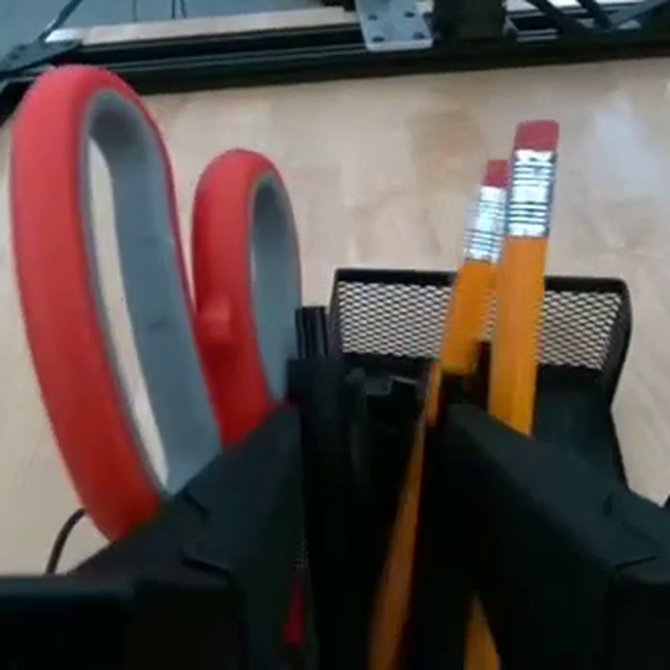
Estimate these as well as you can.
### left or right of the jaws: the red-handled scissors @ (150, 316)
left

